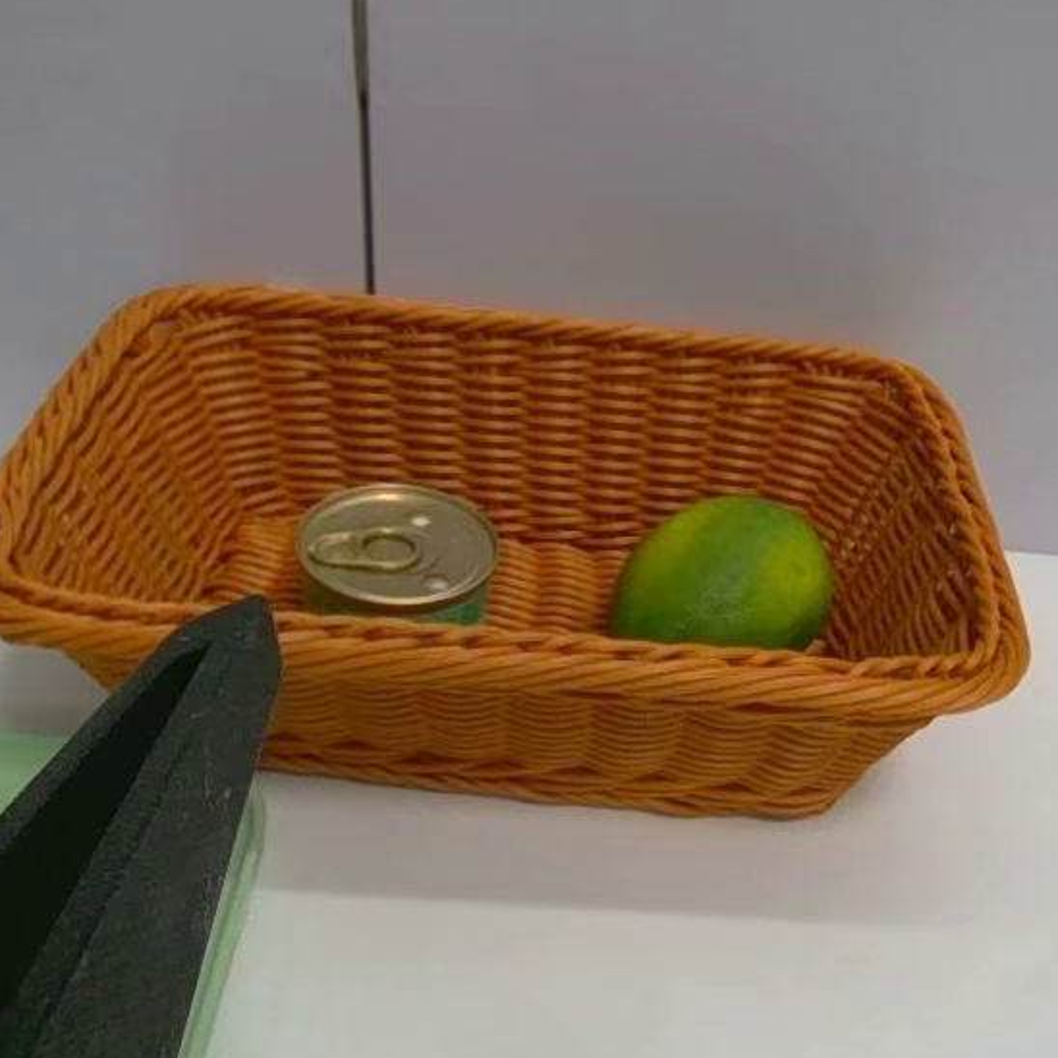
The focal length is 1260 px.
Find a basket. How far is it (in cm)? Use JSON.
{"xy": [251, 398], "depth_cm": 47.0}
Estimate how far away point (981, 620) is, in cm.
36.3
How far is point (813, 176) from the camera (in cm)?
43.9
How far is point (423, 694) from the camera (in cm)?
35.4
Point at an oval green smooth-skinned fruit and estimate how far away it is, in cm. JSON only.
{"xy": [723, 582], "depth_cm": 39.3}
